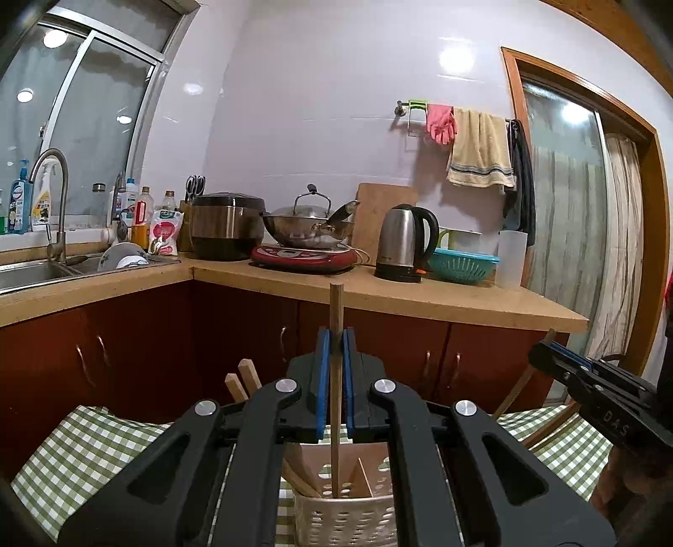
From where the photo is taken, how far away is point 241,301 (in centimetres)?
67.0

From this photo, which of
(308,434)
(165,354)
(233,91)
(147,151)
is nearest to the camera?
(308,434)

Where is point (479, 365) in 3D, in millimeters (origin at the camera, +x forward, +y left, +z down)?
(534, -346, 228)

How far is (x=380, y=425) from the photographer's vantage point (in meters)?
0.07

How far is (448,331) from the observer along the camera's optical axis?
21.60 inches

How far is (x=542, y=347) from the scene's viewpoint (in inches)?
5.36

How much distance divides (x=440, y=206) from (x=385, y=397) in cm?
110.6

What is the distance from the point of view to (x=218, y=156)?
1.28 meters

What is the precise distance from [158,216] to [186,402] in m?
0.71

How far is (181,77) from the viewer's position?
928mm

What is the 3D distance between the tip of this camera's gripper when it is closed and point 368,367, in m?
0.04

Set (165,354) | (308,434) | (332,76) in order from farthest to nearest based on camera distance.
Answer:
(332,76)
(165,354)
(308,434)

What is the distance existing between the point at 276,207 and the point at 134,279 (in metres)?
0.83

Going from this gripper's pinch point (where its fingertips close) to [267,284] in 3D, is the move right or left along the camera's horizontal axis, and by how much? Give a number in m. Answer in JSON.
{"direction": "left", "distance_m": 0.173}

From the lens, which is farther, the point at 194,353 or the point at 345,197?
the point at 345,197

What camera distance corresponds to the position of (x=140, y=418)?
18.25 inches

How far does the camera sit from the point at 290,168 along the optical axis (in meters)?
1.18

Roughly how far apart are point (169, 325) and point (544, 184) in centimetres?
187.3

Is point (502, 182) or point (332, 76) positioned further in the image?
point (332, 76)

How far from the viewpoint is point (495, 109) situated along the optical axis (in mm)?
892

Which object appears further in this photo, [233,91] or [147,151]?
[233,91]

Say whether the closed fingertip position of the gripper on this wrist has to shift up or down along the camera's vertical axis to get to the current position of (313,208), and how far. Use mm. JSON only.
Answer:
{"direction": "up", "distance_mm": 225}

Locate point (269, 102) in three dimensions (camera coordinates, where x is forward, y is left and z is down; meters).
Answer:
(1.168, 0.367, -0.928)

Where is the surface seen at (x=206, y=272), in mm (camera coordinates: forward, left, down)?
(683, 377, 1)

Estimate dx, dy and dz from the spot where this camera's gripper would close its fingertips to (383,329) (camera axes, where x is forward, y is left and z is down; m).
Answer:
(0.449, -0.108, 0.096)

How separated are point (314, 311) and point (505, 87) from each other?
1.39 m

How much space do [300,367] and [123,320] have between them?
62.1 centimetres
